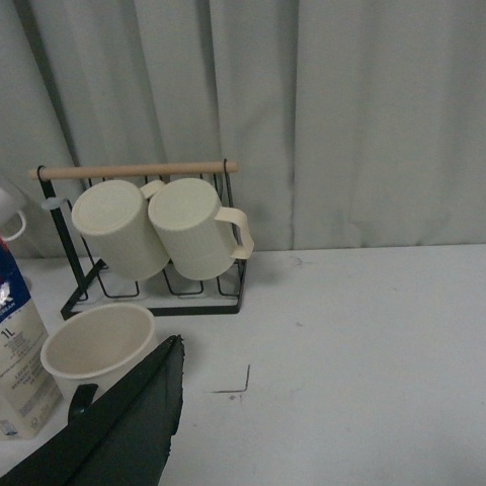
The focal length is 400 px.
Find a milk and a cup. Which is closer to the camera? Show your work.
Milk: pixel (0, 335), depth ≈ 31.8 cm
Cup: pixel (97, 339), depth ≈ 39.6 cm
Depths: 31.8 < 39.6
Closer to the camera: milk
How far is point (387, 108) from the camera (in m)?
0.484
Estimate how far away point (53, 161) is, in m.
0.520
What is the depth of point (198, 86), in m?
0.460
